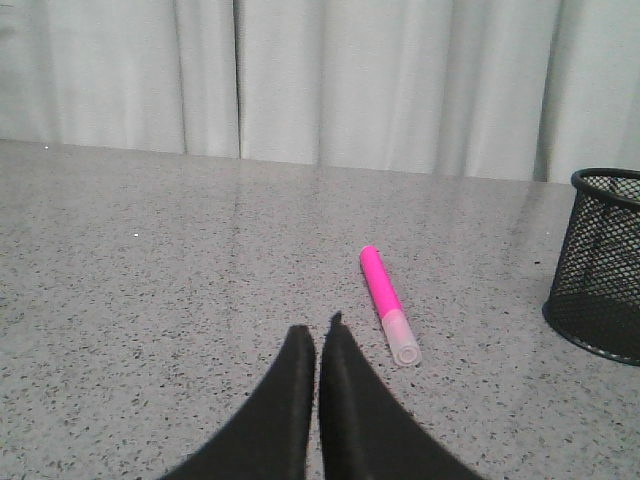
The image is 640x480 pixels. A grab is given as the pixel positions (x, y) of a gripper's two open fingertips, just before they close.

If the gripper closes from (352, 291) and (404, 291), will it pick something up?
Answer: Yes

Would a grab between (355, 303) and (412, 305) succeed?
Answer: Yes

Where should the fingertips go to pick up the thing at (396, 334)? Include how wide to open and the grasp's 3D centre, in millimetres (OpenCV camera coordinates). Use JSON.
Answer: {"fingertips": [[355, 301], [409, 302]], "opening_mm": 36, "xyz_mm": [41, 54, 325]}

